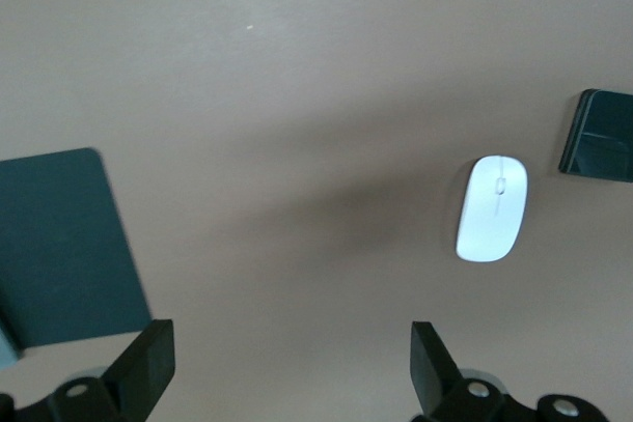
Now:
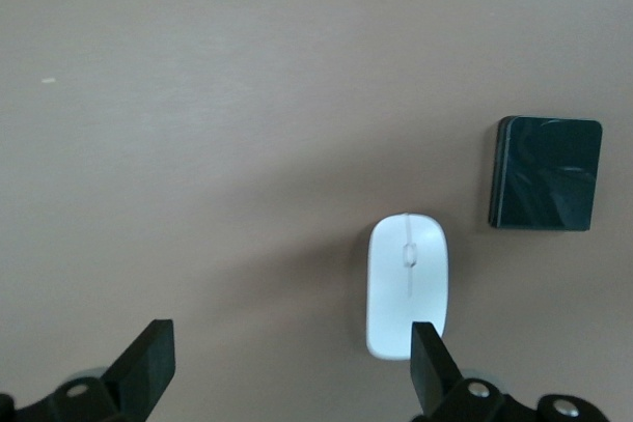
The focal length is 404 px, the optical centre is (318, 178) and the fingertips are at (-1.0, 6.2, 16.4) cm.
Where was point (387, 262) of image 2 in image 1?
[483, 189]
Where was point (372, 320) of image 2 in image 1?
[463, 230]
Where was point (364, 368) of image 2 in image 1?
[450, 266]
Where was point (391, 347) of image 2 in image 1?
[473, 253]
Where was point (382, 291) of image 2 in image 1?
[476, 210]
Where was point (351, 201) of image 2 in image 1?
[448, 141]
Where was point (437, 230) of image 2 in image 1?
[522, 170]
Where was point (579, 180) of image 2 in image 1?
out of view
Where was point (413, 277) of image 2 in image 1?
[500, 202]
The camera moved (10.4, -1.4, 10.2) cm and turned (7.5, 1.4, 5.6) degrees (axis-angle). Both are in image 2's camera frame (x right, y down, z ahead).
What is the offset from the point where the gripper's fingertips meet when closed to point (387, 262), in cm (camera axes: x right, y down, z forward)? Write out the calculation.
Match in image 1: (483, 189)
Lens distortion: small
With the camera's turn undone = (483, 189) rotated by (-7.5, -1.4, -5.6) degrees = (476, 226)
Disparity in x = 476 − 387 = 89 px
Pixels from centre = 476 − 318 = 158 px
Depth = (focal length × move right − pixels from centre × move ahead) ÷ disparity = (404 × 10.4 − 158 × 10.2) ÷ 89 = (4201.6 − 1611.6) ÷ 89 = 2590 ÷ 89 = 29.1 cm
Right of the camera = (x − centre x) × depth ÷ focal length = (387 − 318) × 29.1 ÷ 404 = 5.0 cm
Down from the camera = (y − centre y) × depth ÷ focal length = (262 − 178) × 29.1 ÷ 404 = 6.1 cm
From the fingertips = (right, down, depth) − fingertips = (5.0, 6.1, 29.1) − (-1.0, 6.2, 16.4) = (6.0, -0.1, 12.7) cm
Would closing now pinch that exact spot? no
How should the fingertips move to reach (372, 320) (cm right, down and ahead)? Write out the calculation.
Match in image 1: (463, 230)
Lens distortion: small
With the camera's turn undone = (463, 230) rotated by (-7.5, -1.4, -5.6) degrees = (462, 270)
Disparity in x = 462 − 372 = 90 px
Pixels from centre = 462 − 318 = 144 px
Depth = (focal length × move right − pixels from centre × move ahead) ÷ disparity = (404 × 10.4 − 144 × 10.2) ÷ 90 = (4201.6 − 1468.8) ÷ 90 = 2732.8 ÷ 90 = 30.4 cm
Right of the camera = (x − centre x) × depth ÷ focal length = (372 − 318) × 30.4 ÷ 404 = 4.1 cm
Down from the camera = (y − centre y) × depth ÷ focal length = (320 − 178) × 30.4 ÷ 404 = 10.7 cm
From the fingertips = (right, down, depth) − fingertips = (4.1, 10.7, 30.4) − (-1.0, 6.2, 16.4) = (5.1, 4.5, 14.0) cm
Would closing now pinch that exact spot? no
